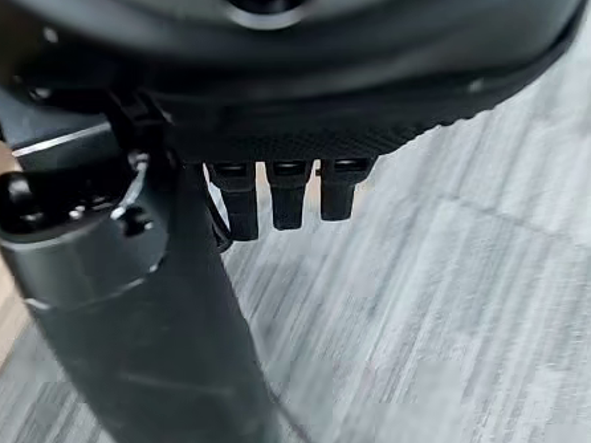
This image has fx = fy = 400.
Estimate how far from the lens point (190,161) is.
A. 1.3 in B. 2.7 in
B
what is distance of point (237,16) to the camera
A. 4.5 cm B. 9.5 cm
A
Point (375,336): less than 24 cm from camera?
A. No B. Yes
A
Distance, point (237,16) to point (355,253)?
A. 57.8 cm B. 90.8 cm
A
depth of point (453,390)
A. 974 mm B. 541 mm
B
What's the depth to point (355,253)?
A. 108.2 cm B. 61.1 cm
B
